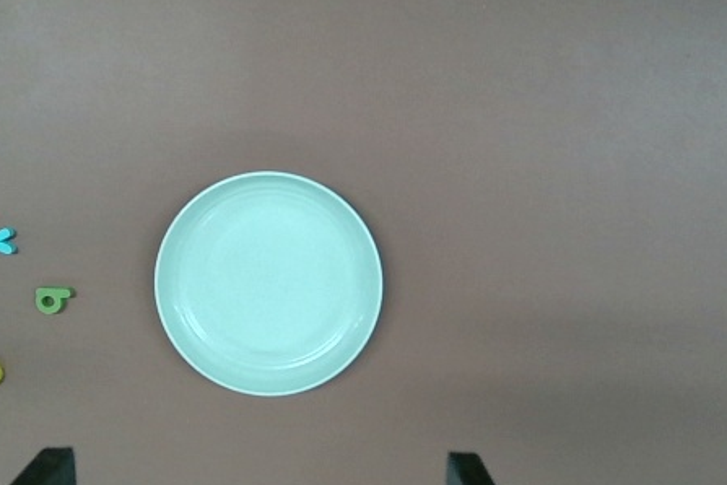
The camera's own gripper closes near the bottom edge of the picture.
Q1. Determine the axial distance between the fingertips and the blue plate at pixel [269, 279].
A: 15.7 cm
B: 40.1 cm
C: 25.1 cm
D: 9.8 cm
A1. B

